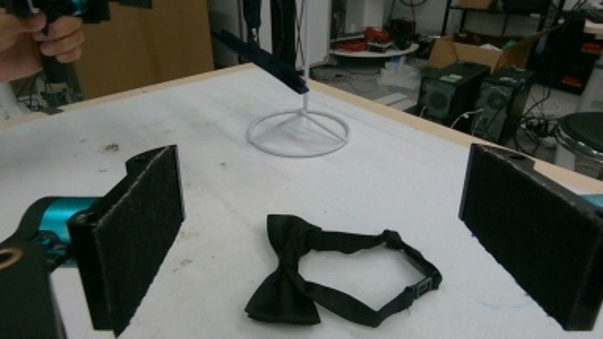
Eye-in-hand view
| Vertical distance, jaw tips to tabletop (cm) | 14.8 |
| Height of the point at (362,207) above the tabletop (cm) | 0.0 |
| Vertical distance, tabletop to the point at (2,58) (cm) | 12.8 |
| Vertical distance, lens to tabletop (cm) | 21.0 |
